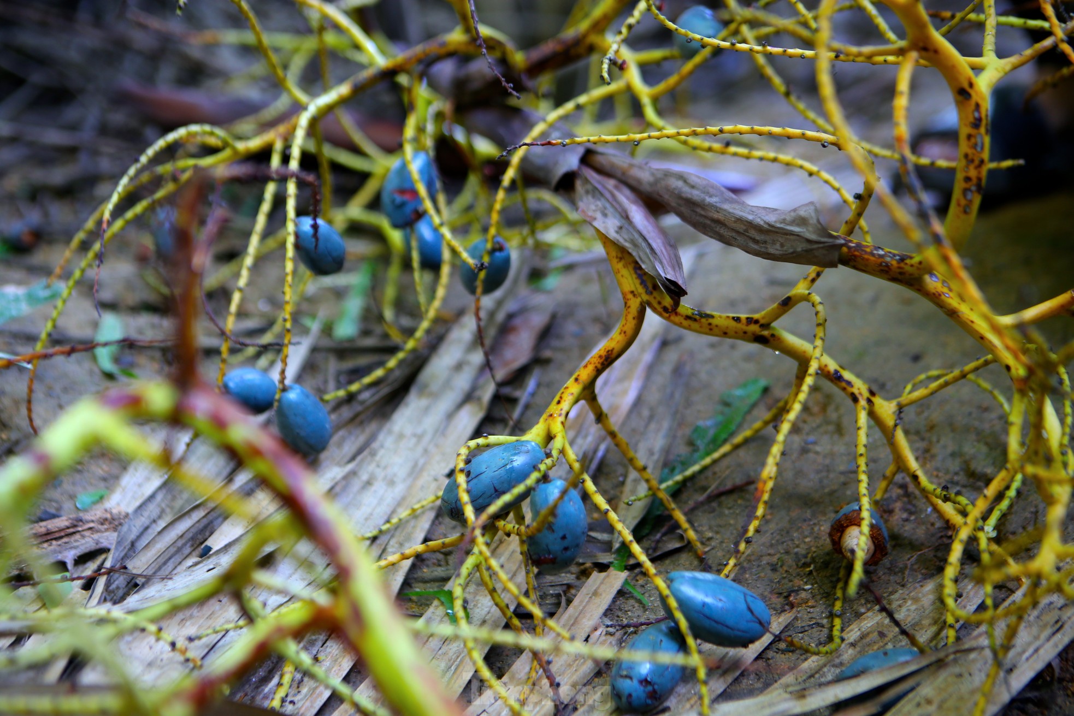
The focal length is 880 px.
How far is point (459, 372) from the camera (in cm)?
33.9
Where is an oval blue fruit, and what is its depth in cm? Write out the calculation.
Pixel: (719, 609)
Edge pixels: (668, 583), (766, 632)
Span in pixels = √((766 - 668)² + (632 - 583)²) = 110 px
Actual span ≈ 2.6 cm
Distance = focal length · actual span / span in pixels = 880 · 2.6 / 110 = 20.8 cm
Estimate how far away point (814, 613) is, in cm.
23.9
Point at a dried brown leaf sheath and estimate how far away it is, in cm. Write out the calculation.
Pixel: (727, 214)
Edge pixels: (585, 158), (837, 256)
Span in pixels = √((837 - 585)² + (256 - 158)²) = 270 px
Actual span ≈ 7.9 cm
Distance = focal length · actual span / span in pixels = 880 · 7.9 / 270 = 25.7 cm
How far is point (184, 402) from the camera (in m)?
0.149
